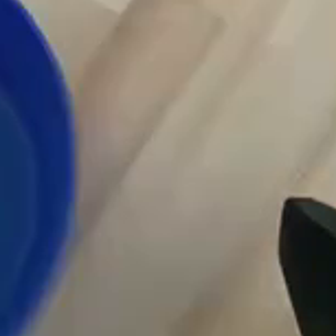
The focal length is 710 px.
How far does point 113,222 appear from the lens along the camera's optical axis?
0.186 meters

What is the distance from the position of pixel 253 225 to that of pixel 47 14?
3.14 inches

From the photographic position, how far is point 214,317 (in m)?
0.183

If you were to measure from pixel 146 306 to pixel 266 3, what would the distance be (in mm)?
88

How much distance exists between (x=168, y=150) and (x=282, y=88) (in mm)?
35

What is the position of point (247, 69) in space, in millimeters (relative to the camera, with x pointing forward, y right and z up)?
(195, 21, 27)

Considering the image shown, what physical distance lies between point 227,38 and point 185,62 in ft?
0.044

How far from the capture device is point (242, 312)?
0.183 meters

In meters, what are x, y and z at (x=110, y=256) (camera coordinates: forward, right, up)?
(0.184, -0.015, -0.022)

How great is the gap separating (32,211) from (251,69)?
70 millimetres

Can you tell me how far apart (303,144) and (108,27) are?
0.199 ft

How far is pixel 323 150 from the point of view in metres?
0.192

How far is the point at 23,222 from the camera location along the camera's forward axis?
7.20 inches

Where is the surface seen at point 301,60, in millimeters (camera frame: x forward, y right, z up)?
(196, 35, 29)

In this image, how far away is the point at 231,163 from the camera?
190mm

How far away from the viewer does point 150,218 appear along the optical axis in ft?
0.611

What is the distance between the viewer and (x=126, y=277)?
18.3 cm

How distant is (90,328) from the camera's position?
0.592 feet
